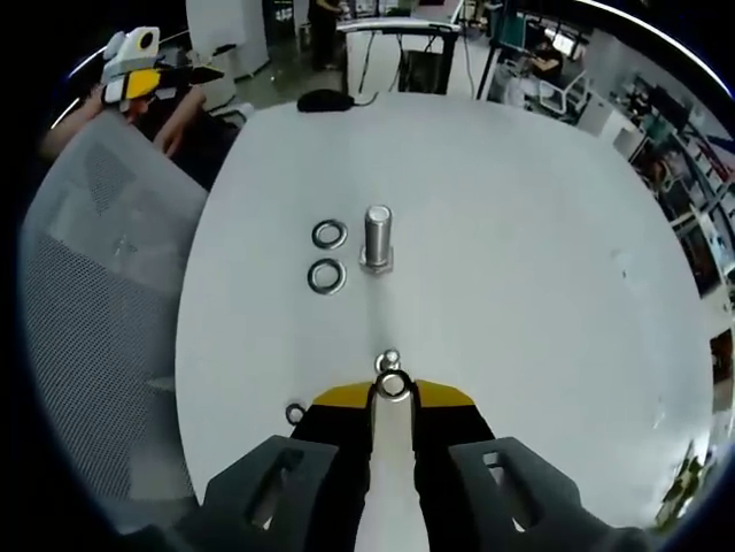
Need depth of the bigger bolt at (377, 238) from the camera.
About 179 mm.
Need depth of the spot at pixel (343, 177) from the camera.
About 279 mm.
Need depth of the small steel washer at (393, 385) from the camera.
About 120 mm.
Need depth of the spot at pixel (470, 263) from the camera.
About 229 mm.
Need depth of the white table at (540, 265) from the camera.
About 233 mm.
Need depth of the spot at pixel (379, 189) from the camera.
About 271 mm.
